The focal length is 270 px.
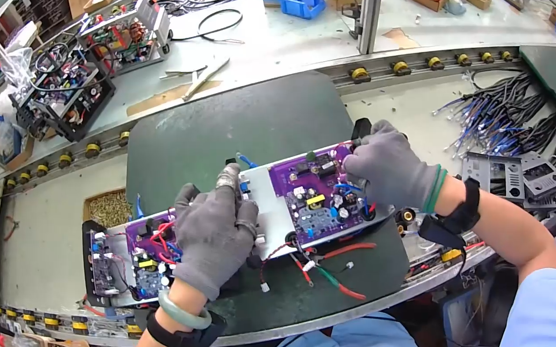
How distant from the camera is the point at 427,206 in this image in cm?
28.8

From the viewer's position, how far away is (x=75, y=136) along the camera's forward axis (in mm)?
683

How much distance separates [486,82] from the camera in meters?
0.71

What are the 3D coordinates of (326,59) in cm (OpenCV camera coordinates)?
(14.4, -33.7, 74.0)

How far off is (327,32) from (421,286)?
2.550 feet

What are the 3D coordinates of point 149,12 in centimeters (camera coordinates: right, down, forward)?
(-40.7, -50.2, 67.2)

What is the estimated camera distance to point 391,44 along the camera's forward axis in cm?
73.4

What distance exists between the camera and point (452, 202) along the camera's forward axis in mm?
272

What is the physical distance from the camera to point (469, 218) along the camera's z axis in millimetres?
262

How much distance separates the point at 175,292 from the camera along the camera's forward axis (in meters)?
0.27

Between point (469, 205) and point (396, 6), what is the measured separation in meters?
0.93

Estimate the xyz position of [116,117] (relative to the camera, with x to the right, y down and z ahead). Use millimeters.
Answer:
(-519, -175, 745)

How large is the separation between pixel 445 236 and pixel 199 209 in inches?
12.82

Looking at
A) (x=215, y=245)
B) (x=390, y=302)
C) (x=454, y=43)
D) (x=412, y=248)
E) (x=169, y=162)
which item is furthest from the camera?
(x=454, y=43)

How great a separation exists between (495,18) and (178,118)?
145.2 centimetres

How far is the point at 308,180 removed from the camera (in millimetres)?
417

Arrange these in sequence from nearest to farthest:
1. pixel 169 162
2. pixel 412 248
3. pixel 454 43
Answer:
1. pixel 412 248
2. pixel 169 162
3. pixel 454 43

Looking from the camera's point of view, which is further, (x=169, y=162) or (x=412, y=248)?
(x=169, y=162)

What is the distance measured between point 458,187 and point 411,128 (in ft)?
1.54

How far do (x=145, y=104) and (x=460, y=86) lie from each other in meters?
1.04

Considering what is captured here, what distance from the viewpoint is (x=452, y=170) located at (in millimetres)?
617

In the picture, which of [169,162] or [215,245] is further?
[169,162]
